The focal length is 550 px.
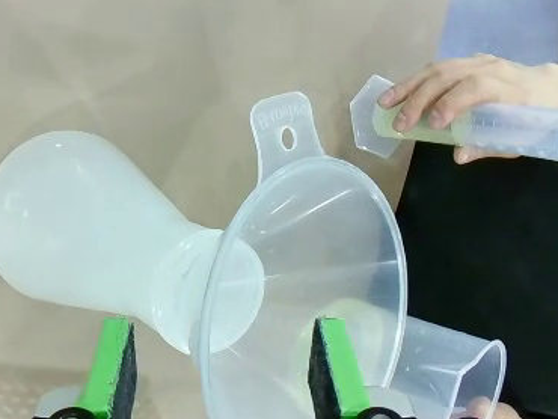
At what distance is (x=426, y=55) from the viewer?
551 millimetres

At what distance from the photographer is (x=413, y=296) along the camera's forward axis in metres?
0.555

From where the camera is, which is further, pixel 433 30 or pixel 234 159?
pixel 433 30

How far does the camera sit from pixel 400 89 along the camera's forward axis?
0.399 metres

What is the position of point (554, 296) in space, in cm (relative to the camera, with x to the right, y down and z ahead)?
(25.1, 7.7, 44.9)

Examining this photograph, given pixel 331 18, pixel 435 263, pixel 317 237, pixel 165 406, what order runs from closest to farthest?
pixel 317 237
pixel 165 406
pixel 331 18
pixel 435 263

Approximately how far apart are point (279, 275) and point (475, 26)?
2.526 meters

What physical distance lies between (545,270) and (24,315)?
43.0 centimetres

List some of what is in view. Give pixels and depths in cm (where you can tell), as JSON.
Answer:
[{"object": "translucent plastic funnel", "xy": [306, 249], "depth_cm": 18.8}, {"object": "frosted conical flask", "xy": [73, 225]}]

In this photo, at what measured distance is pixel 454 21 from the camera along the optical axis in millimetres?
2232

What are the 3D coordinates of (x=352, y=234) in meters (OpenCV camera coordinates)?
(0.025, 0.008, 0.185)

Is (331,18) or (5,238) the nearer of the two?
(5,238)

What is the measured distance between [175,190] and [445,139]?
19.8cm

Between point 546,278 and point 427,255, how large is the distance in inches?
5.09

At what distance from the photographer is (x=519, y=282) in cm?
47.7

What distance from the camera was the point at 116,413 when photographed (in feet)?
0.358

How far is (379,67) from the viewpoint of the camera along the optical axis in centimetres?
49.9

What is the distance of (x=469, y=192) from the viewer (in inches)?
20.60
